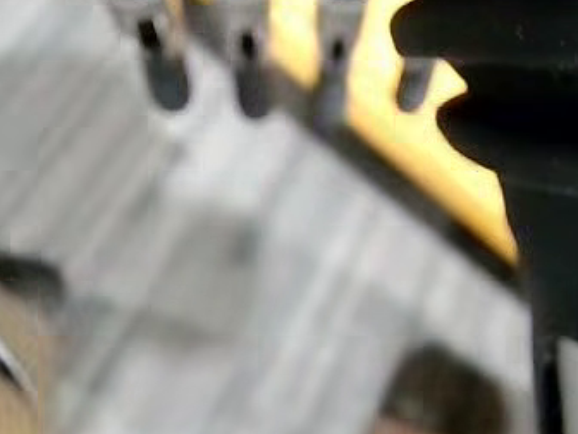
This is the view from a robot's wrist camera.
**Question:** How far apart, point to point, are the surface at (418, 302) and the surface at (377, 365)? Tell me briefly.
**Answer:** ~0.101 m

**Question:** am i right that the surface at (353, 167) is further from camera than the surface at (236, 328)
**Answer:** Yes.

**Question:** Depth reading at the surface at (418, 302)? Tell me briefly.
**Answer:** It's about 0.678 m away.

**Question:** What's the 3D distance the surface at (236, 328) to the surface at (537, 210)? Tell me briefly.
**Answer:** My estimate is 0.520 m.

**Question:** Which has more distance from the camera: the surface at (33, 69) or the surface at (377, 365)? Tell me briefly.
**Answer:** The surface at (377, 365) is deeper.

